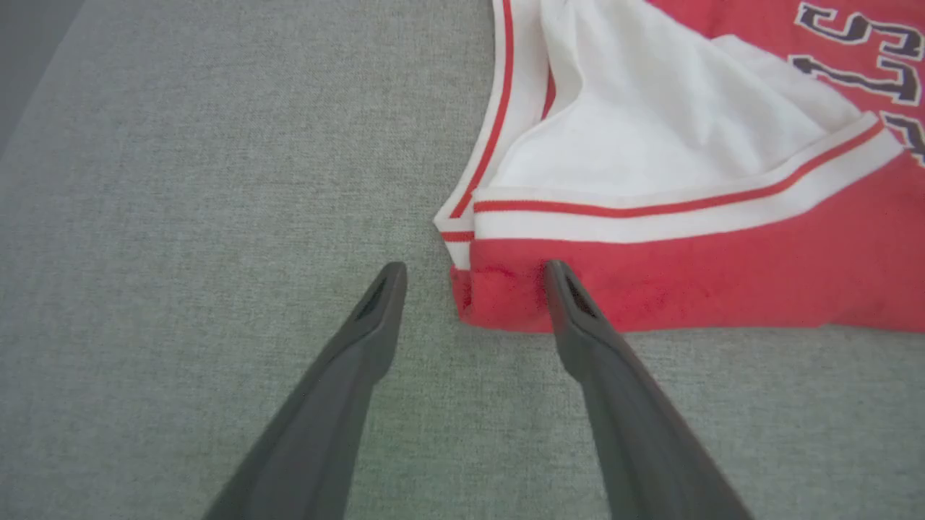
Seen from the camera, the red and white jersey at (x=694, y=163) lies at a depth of 131 millimetres.
